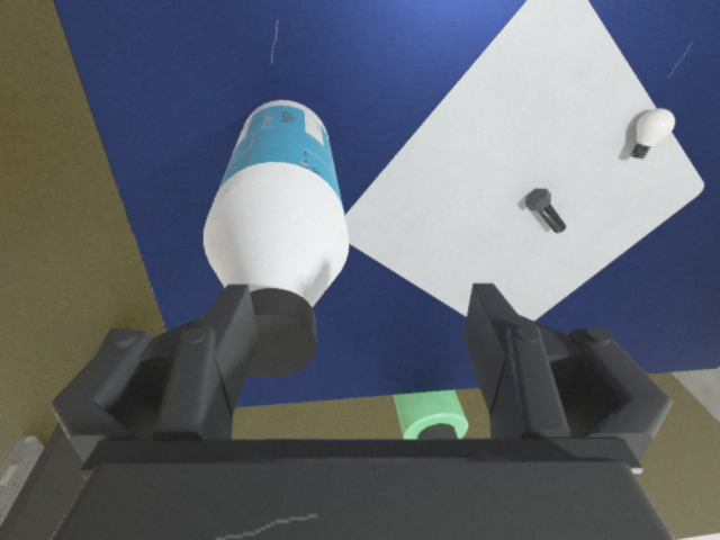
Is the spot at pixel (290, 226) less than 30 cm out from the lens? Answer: Yes.
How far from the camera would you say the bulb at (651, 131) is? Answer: 29.8 cm.
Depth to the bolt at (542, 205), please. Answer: 32.7 cm.
